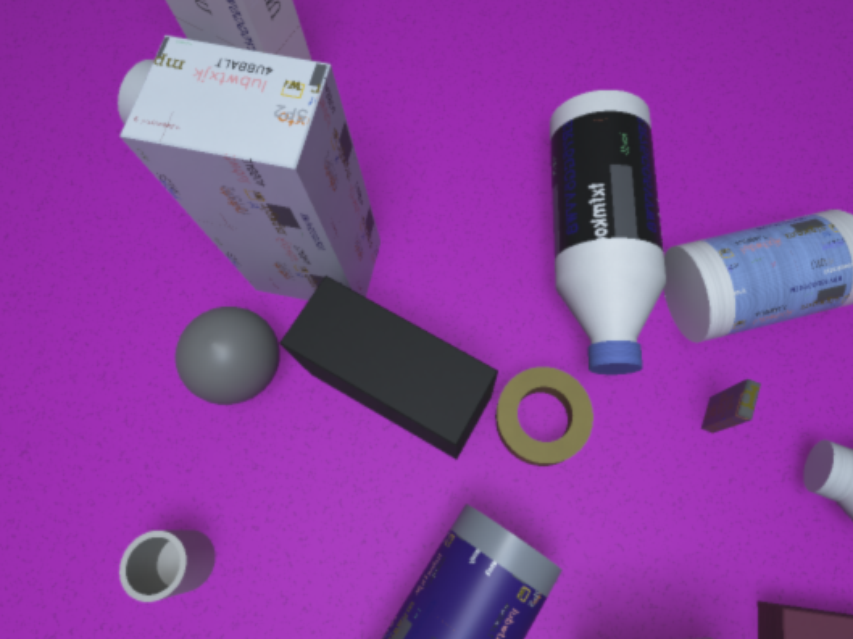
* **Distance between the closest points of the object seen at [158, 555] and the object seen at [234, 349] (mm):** 68
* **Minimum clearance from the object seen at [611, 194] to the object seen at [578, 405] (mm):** 9
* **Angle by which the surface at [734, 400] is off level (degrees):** 89
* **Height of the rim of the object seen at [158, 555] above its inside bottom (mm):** 35
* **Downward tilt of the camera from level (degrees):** 72
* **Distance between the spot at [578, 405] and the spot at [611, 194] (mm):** 123
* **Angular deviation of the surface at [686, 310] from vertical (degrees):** 0
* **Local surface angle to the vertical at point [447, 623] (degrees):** 75
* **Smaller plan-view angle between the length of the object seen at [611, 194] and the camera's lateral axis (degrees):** 88
